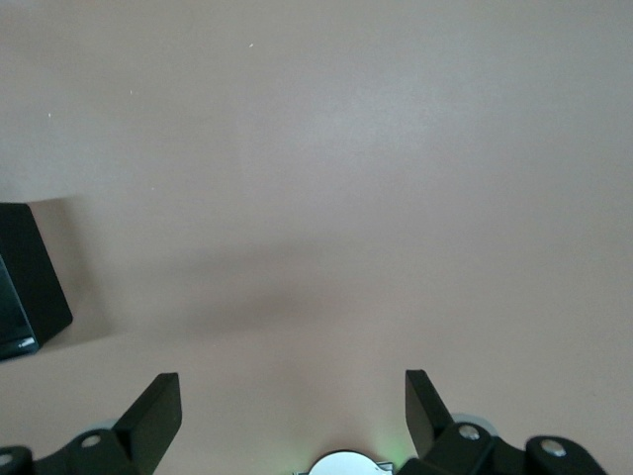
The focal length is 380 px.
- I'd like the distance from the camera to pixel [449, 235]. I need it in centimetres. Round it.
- 65 centimetres
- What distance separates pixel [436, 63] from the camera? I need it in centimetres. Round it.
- 60 centimetres
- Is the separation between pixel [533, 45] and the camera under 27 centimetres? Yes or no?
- no
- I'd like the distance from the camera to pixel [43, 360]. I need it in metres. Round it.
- 0.69 metres
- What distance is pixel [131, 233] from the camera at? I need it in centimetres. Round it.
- 65 centimetres
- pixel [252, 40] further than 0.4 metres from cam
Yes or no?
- yes
